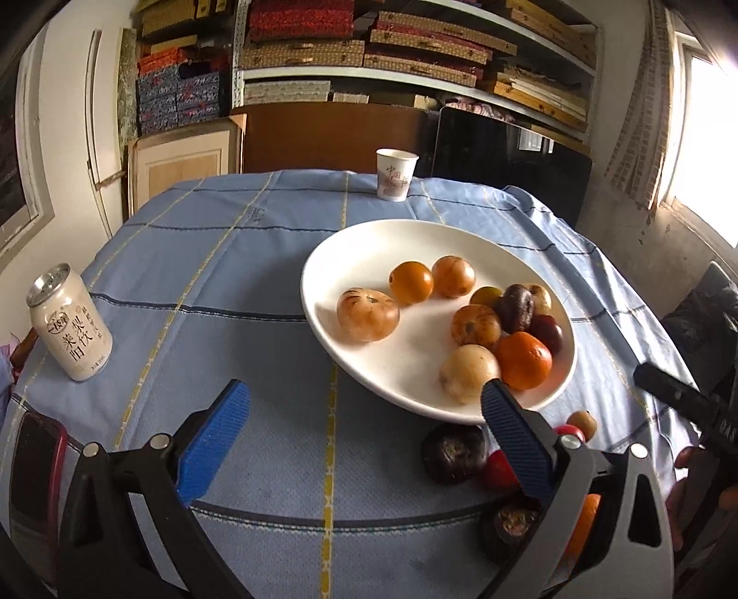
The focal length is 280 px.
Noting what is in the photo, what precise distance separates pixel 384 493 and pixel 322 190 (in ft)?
1.566

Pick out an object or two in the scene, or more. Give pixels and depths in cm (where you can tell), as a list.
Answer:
- paper cup [395,175]: 44.6 cm
- dark purple fruit [515,308]: 19.9 cm
- white plate [323,258]: 25.8 cm
- red phone [32,466]
- white drink can [69,323]

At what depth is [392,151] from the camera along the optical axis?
467 millimetres

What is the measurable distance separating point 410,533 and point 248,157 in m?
1.374

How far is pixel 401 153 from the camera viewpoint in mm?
466

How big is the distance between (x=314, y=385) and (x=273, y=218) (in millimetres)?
283

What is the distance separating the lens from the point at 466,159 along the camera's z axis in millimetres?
1113

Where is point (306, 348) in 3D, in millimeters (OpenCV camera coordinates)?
(-47, 35, 220)

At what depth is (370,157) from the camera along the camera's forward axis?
1.167m

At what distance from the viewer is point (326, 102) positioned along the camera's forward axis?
3.305 ft

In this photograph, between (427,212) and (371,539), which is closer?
(371,539)

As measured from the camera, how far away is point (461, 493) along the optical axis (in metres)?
0.142

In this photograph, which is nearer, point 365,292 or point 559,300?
point 365,292

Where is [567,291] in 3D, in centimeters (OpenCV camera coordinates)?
(28.6, -1.8, 32.8)

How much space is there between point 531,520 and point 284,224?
41.3 centimetres

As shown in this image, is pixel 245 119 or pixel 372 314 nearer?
pixel 372 314

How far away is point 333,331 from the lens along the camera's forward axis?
206 millimetres

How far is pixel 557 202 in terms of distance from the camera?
1232mm
